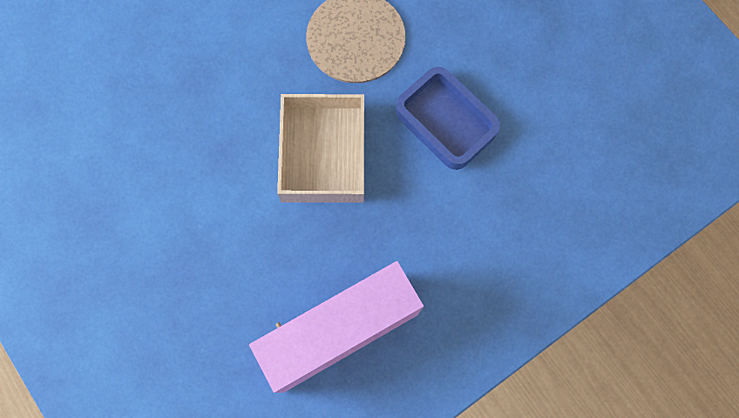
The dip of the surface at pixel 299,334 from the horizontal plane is 0°.
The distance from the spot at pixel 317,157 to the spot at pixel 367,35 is 14 cm.
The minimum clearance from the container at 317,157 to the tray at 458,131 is 3 cm.
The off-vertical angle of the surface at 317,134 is 90°.
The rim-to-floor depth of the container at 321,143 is 3 cm.
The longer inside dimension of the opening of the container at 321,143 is 9 cm.
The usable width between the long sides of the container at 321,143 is 7 cm.
